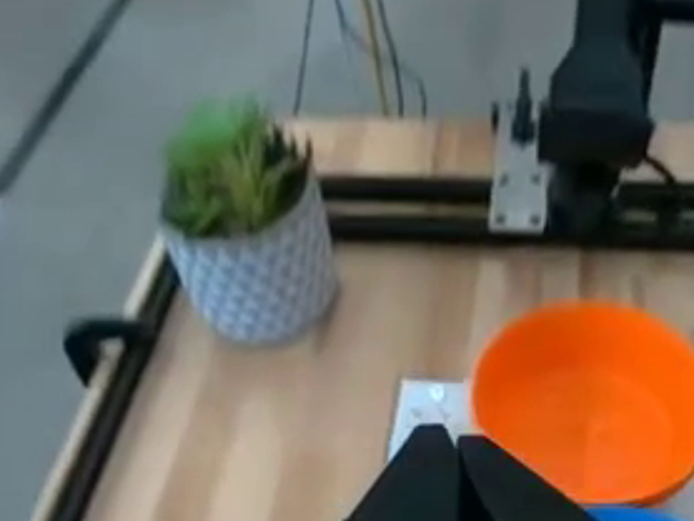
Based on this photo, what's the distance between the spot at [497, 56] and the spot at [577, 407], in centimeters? 223.0
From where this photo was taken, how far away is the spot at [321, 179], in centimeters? 80.7
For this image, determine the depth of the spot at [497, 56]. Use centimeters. 252.2
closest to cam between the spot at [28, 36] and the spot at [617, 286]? spot at [617, 286]
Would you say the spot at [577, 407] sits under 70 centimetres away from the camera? yep
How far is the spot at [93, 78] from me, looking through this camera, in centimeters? 275.4
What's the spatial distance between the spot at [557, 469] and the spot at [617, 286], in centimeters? 32.1
